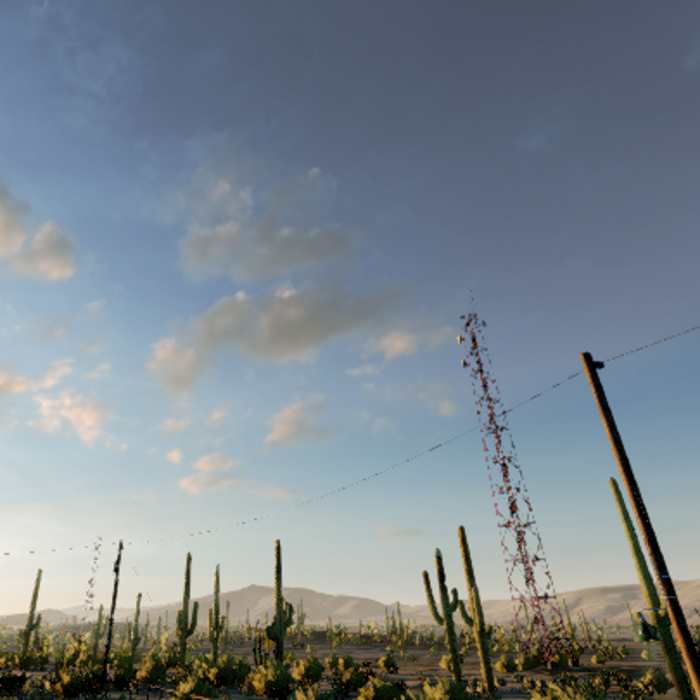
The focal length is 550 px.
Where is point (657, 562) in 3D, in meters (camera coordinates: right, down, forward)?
(5.10, 3.45, 10.68)

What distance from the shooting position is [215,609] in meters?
57.4

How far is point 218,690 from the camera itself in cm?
4090

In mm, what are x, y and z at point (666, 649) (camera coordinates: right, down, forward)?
(14604, 13687, 30423)

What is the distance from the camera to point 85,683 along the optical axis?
36228mm

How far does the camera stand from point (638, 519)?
1102cm

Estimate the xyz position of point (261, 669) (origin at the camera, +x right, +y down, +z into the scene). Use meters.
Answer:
(-6.05, 19.80, 38.04)

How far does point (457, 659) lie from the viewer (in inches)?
1529

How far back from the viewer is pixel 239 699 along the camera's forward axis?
3633 cm

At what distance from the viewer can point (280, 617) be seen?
4325 centimetres

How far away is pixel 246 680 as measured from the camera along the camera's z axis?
132 feet

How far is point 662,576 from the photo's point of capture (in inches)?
417
